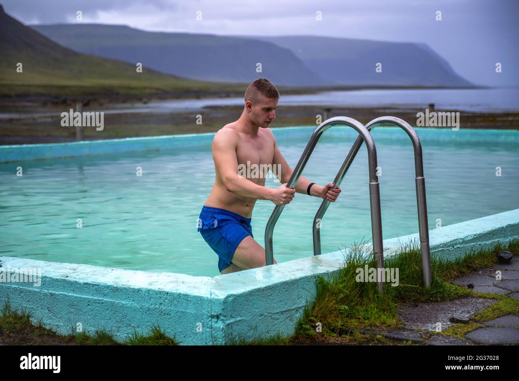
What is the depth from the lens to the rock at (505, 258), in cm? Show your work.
Edges: (497, 256), (513, 256)
True span across the view ≈ 10.8 cm
Apparent span = 513 - 497 = 16 px
Focal length ≈ 630 px
Distance = focal length * true span / apparent span = 630 * 10.8 / 16 = 425.2 cm
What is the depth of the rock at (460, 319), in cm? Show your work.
Edges: (448, 319), (469, 320)
True span across the view ≈ 10.0 cm
Apparent span = sqrt((469 - 448)^2 + (320 - 319)^2) = 21 px
Distance = focal length * true span / apparent span = 630 * 10.0 / 21 = 300.0 cm
